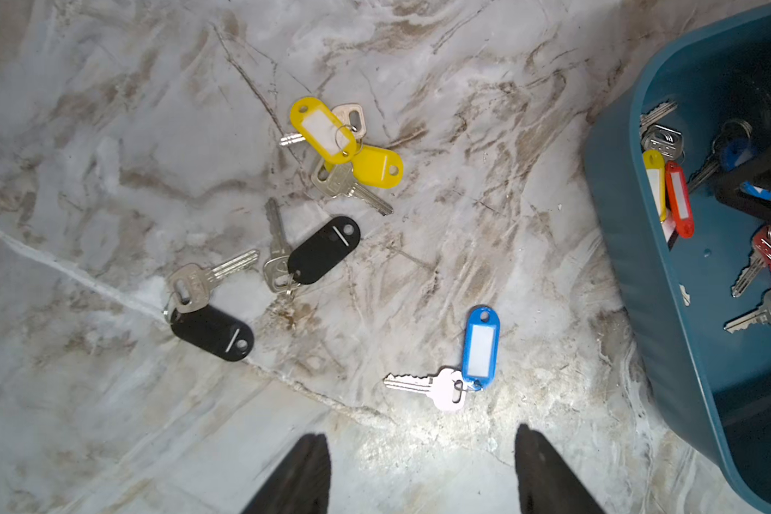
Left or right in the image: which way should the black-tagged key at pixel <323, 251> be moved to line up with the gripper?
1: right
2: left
1

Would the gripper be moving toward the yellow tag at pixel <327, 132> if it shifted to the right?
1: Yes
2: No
2

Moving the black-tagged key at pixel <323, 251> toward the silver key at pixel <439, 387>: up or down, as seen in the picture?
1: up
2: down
2

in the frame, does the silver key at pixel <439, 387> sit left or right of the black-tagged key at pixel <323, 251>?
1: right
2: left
1

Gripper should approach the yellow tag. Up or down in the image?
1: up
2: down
1

